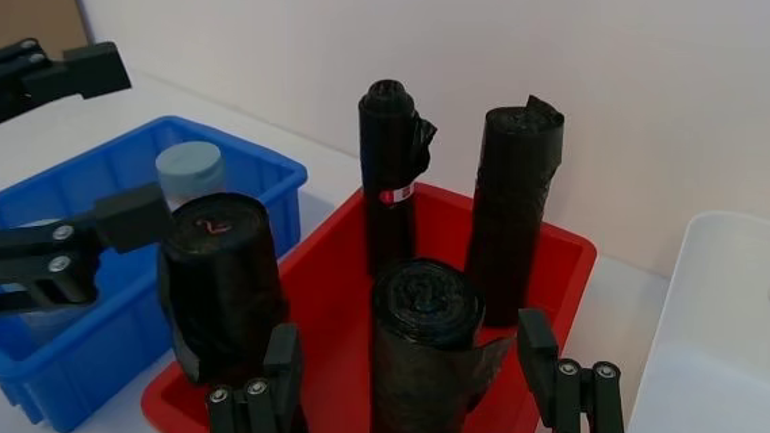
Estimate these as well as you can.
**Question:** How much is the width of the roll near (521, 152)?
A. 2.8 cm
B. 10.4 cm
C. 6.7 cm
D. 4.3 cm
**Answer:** D. 4.3 cm

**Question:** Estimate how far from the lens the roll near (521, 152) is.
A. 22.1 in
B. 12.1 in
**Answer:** B. 12.1 in

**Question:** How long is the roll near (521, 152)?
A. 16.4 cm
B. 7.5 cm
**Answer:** A. 16.4 cm

